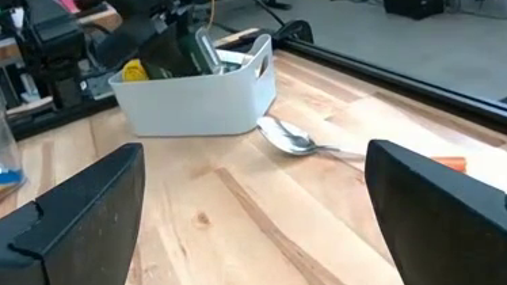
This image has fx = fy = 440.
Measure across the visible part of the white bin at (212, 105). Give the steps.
Physical span ≈ 19.6 cm
Opposite edges: (128, 117), (274, 78)
Span in pixels = √((274 - 128)² + (117 - 78)²) = 151 px
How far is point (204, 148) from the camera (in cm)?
52.3
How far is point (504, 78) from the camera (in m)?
2.352
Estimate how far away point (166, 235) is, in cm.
39.3
